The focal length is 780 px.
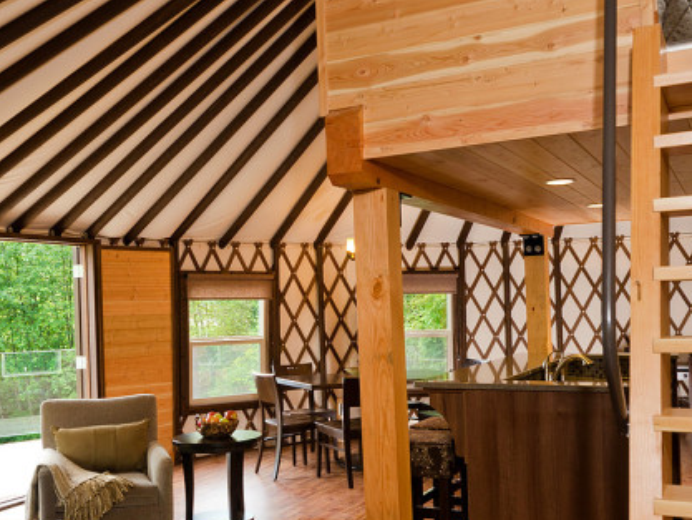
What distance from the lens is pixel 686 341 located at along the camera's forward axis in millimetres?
1843

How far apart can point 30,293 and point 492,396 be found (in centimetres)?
842

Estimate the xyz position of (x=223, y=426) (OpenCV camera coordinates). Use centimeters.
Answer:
(-65, 88, 409)

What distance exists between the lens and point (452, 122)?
275 cm

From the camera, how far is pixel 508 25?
8.71 ft

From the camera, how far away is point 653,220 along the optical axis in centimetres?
193

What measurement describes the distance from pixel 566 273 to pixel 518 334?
0.79m

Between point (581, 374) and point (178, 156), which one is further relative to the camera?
point (178, 156)

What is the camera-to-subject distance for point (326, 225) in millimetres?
7784

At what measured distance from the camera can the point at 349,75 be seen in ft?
9.62

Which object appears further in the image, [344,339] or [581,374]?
[344,339]

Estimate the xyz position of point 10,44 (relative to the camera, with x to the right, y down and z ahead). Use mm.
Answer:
(-1490, -956, 3457)

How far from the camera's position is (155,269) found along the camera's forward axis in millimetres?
6662

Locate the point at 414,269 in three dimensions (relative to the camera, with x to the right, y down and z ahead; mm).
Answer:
(705, 109, 8213)

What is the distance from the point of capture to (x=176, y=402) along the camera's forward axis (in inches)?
267

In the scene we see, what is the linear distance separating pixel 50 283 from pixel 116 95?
20.7ft

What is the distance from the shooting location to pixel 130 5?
141 inches

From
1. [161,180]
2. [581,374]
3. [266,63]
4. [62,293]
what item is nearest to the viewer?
[581,374]

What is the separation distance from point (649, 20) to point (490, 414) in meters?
1.67

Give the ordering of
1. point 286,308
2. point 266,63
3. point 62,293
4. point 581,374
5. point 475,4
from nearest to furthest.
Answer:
point 475,4 → point 581,374 → point 266,63 → point 286,308 → point 62,293

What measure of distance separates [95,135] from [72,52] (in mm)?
942

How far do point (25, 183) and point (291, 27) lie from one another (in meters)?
2.03

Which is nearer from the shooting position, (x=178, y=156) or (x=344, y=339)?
(x=178, y=156)
